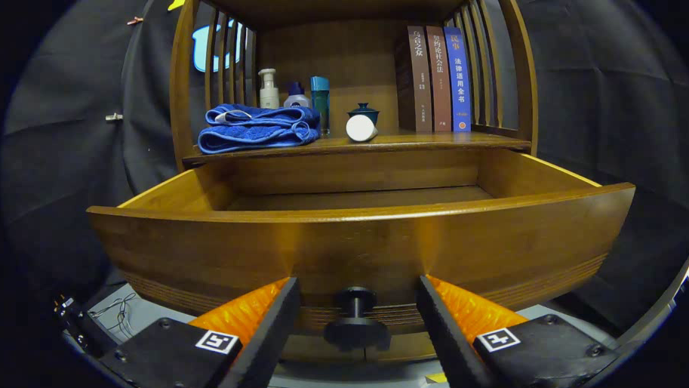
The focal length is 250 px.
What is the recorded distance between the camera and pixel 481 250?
0.141 meters

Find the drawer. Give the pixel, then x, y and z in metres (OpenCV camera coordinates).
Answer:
[361, 244], at (0.010, 0.034, 0.141)

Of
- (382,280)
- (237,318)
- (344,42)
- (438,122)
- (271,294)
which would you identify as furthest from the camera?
(344,42)

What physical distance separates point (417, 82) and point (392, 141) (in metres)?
0.215

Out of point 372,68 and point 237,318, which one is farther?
point 372,68

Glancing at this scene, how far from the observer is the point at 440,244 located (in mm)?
139

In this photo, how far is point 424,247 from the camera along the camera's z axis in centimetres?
14.0

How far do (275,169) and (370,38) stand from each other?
48.3cm

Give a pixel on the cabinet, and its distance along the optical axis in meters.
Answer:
(354, 1), 0.398 meters

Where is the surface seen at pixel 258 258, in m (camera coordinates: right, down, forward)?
(-0.056, 0.048, 0.150)

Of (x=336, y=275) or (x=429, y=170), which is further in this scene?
(x=429, y=170)

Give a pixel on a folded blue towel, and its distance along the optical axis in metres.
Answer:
[257, 133], 0.326 metres

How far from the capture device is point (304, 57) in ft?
1.866

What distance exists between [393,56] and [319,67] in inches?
7.90

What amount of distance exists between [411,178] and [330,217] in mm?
298

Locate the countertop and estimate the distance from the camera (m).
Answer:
(444,141), 0.310 m

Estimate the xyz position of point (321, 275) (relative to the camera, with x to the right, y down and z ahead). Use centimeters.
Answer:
(-1.6, 6.0, 15.1)

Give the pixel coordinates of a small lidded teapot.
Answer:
[364, 111]

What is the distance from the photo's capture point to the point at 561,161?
63.3cm

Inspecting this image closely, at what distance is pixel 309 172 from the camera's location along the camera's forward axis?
41.5 centimetres

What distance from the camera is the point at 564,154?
2.012ft

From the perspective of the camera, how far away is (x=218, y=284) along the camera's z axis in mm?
163
